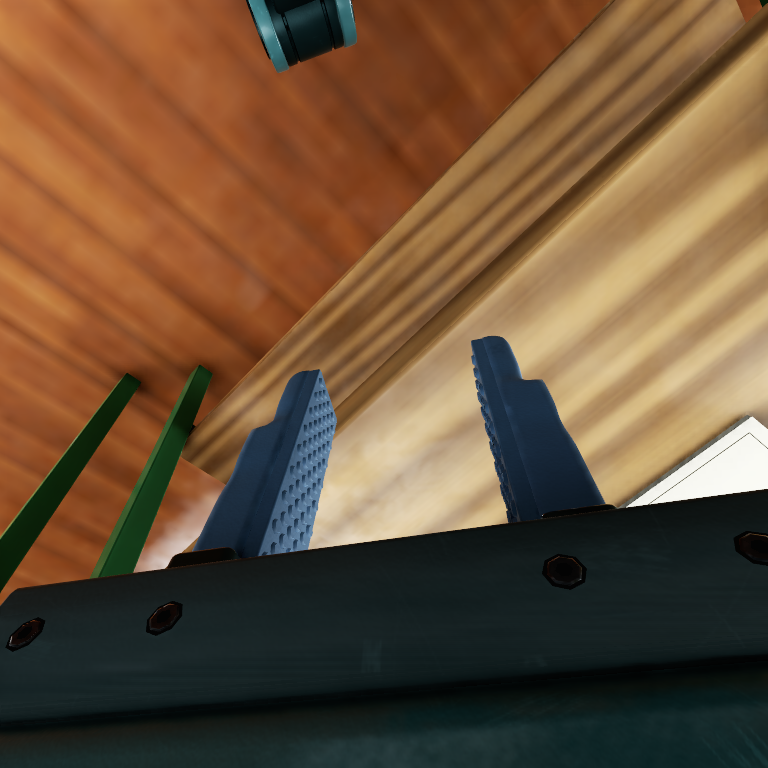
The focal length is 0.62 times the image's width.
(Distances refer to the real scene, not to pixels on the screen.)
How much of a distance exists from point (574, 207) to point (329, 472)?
21.2cm

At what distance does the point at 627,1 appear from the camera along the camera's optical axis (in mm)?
712

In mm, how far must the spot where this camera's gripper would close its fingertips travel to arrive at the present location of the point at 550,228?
164

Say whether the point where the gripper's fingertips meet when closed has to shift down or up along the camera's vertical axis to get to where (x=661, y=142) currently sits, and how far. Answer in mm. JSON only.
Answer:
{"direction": "up", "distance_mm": 122}

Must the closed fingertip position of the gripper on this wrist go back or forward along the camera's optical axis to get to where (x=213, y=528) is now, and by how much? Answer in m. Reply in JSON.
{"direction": "back", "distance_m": 0.057}

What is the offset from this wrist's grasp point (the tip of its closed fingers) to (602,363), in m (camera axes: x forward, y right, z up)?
(0.152, 0.132, 0.012)

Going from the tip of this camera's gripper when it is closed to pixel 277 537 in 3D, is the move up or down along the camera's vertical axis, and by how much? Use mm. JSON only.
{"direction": "down", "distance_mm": 31}

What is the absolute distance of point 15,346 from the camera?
3.615 feet

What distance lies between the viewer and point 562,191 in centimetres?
82.6

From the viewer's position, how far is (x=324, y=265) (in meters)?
1.108

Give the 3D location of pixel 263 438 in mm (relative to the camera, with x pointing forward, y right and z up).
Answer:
(121, -30, -14)

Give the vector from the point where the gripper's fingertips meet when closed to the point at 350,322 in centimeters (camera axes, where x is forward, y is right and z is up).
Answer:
(73.2, -6.6, 11.1)

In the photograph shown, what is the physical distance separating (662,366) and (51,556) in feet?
5.368

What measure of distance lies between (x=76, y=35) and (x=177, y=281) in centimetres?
45.6

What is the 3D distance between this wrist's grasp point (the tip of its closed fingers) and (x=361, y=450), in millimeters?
166

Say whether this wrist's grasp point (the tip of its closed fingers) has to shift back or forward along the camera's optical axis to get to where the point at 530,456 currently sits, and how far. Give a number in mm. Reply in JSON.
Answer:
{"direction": "back", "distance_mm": 60}

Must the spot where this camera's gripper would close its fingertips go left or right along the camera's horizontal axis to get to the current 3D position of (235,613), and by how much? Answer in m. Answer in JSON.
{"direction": "left", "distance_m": 0.024}

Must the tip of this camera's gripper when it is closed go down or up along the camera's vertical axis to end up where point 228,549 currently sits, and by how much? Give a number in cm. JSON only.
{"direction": "down", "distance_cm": 3.0}

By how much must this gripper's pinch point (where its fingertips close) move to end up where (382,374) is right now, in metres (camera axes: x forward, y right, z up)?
(0.152, -0.006, 0.005)

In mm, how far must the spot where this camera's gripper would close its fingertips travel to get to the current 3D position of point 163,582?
96
